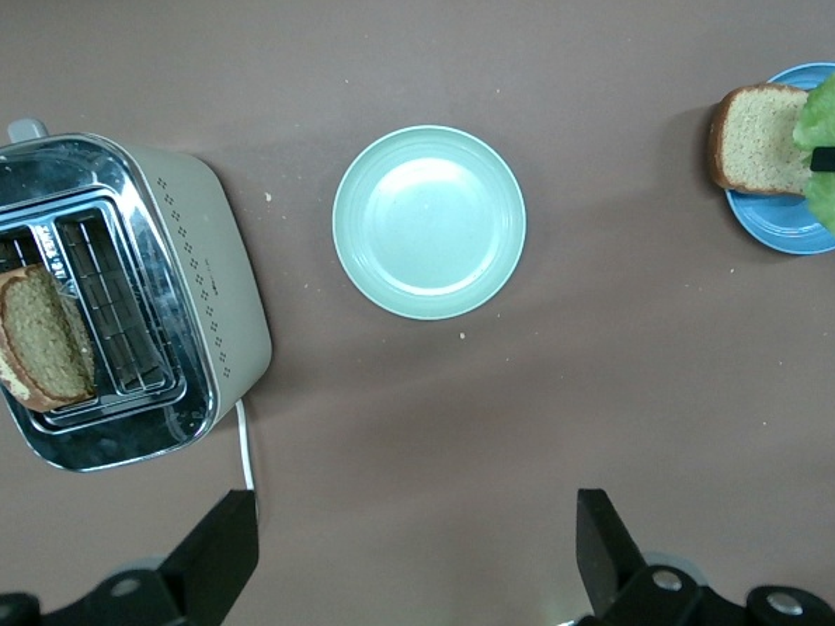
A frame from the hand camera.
Left of the end effector or right of it, where's the bread slice at (45,341)?
Answer: Left.
How far ahead, along the approach direction, is the bread slice at (45,341) from the gripper fingers in meters?
Answer: 0.228 m.
How close are the fingertips to the mint-green plate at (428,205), distance-wise in meters?
Answer: 0.440 m.
How far is the toaster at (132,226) from where the picture was taken in meters?
Answer: 0.391 m.
Should the TCP slide left or right to align with the toaster?
Answer: Left.
